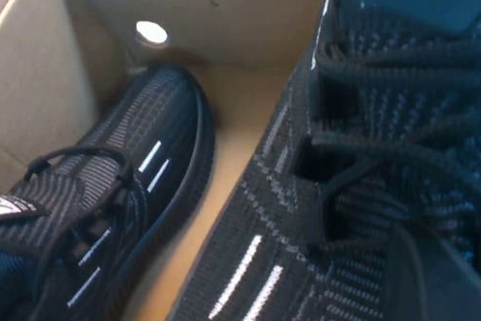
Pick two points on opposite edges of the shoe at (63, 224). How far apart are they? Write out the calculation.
Physical span ≈ 10.5 cm
Endpoints: (29, 168), (117, 313)
Span in pixels = √((117 - 29)² + (313 - 168)²) = 170 px
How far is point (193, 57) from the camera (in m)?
0.452
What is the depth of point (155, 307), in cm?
35.9
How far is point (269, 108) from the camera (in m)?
0.406
